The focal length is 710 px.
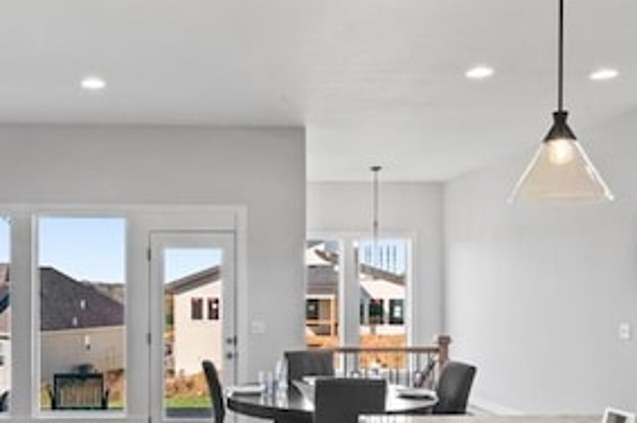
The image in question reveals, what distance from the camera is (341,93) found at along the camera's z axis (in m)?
5.46

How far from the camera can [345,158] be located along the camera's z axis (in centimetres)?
819

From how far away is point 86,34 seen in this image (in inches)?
155

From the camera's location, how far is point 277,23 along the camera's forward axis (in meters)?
3.95

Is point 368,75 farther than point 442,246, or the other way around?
point 442,246

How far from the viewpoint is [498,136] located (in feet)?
23.8

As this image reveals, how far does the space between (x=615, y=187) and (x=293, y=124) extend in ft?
9.02

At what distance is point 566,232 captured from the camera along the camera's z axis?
726 centimetres

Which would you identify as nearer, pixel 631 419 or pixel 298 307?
pixel 631 419

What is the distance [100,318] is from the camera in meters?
6.09

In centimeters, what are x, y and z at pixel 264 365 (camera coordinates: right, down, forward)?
(-49, 137, 624)

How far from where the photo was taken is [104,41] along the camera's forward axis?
4.06 m

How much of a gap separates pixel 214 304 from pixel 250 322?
0.36m

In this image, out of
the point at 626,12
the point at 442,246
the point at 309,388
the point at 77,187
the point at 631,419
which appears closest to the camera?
the point at 631,419

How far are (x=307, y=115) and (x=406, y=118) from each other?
876 millimetres

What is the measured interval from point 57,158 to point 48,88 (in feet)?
3.99

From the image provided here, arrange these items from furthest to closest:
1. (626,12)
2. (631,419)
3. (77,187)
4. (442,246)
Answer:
(442,246)
(77,187)
(626,12)
(631,419)

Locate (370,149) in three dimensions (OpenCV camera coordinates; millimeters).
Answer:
(496, -629, 7729)

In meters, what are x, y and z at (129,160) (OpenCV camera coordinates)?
(-1.68, -0.45, 6.17)

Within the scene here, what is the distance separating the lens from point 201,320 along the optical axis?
6249mm

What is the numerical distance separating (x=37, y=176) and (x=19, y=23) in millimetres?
2525

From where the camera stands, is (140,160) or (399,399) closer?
(399,399)

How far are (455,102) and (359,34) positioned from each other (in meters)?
1.90
